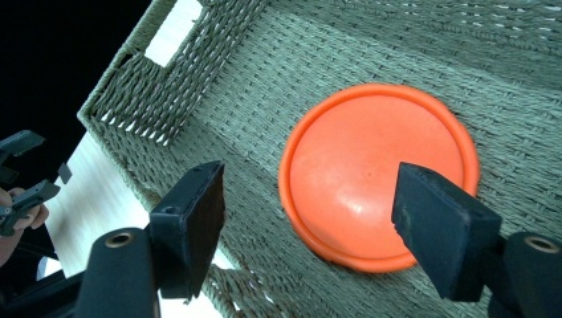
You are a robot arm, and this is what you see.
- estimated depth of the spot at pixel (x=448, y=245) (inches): 2.9
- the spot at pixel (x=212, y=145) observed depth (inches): 13.6
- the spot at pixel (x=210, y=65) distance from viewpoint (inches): 14.0
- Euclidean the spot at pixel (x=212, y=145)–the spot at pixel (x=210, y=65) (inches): 3.9
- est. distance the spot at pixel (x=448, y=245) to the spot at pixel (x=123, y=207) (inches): 16.9
